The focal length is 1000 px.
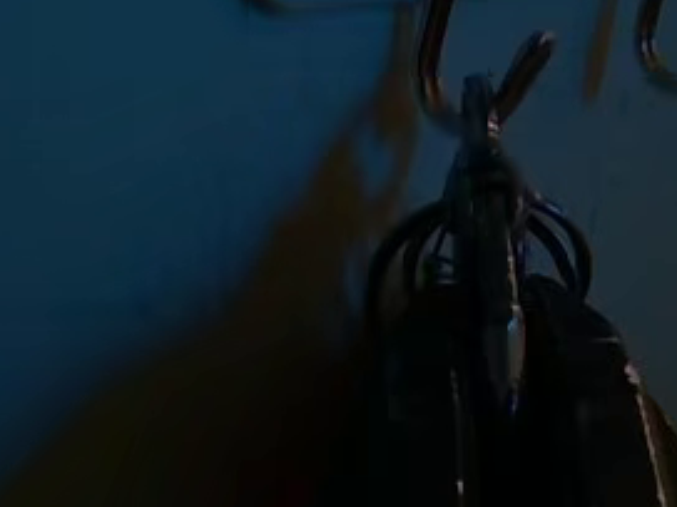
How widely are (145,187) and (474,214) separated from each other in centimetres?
3.6

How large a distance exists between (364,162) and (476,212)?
0.031m

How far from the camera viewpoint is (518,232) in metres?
0.102

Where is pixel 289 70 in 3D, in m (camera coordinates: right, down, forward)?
(-0.006, -0.021, 0.115)

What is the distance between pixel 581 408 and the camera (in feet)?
0.269

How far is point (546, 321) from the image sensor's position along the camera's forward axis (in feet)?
0.309

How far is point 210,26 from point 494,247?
38 mm

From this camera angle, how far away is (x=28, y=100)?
9.7 cm

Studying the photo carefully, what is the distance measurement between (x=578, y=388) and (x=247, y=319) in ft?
0.178

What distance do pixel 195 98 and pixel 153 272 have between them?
0.021m

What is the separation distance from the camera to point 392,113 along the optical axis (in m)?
0.129

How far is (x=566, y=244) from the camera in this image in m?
0.125

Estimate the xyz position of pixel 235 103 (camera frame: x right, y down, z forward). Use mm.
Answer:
(-12, -17, 113)

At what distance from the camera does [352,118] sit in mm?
125

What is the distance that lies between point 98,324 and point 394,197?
0.144 ft

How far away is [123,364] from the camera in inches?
4.64

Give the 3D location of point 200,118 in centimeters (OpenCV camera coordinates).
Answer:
(-1.5, -1.5, 11.0)

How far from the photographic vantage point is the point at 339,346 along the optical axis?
0.141 meters
